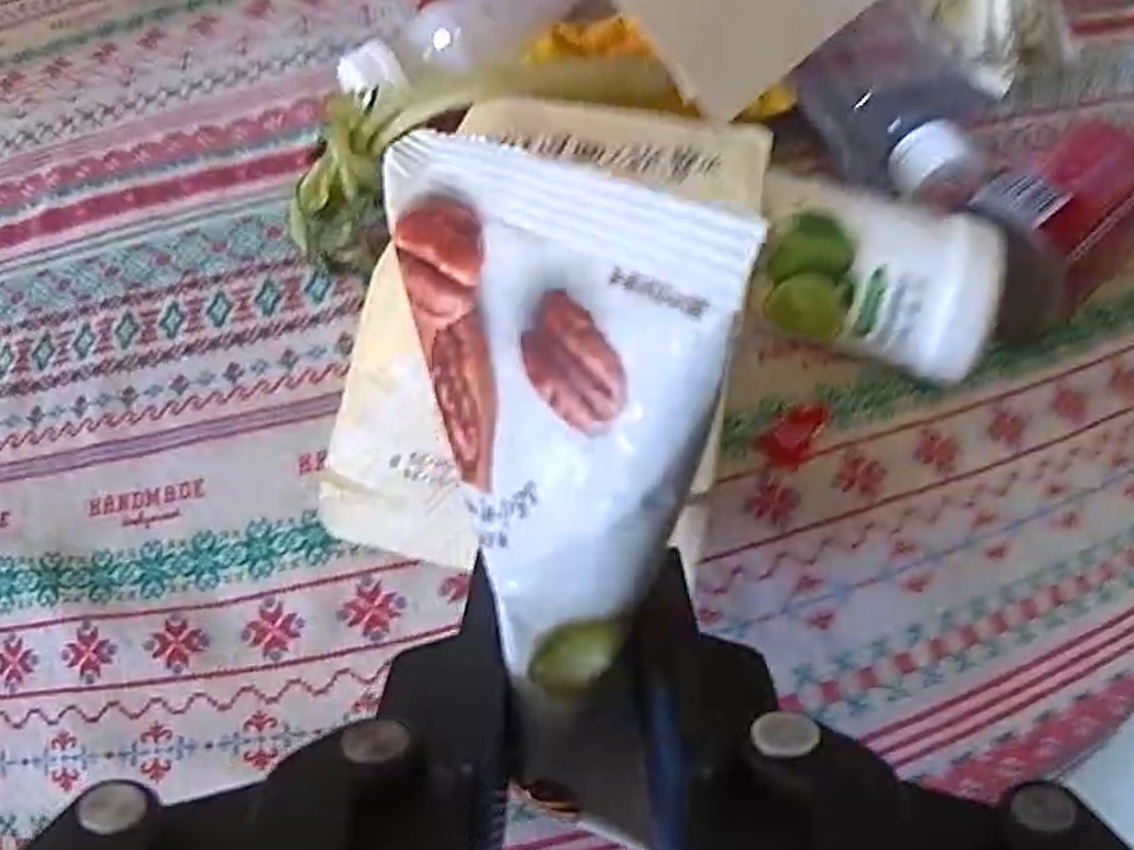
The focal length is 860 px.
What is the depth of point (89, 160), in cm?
31.8
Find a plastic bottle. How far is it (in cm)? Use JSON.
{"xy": [862, 274], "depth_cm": 22.8}
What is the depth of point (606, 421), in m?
0.078
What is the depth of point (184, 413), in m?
0.249
